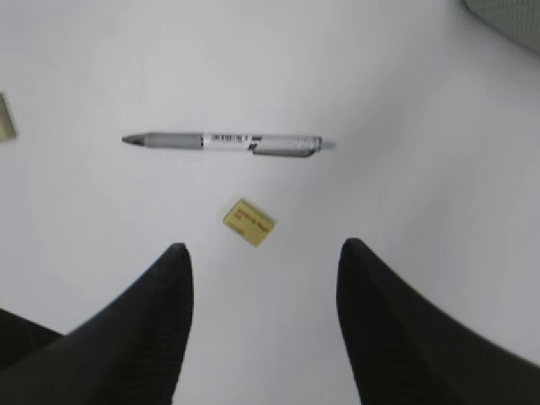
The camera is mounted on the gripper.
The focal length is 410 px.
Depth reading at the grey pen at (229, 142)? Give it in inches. I'd say 11.2 inches.
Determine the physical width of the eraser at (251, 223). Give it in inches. Looks like 0.9 inches.
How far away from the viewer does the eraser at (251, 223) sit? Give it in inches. 11.7 inches or so.
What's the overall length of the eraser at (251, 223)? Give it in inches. I'd say 1.3 inches.
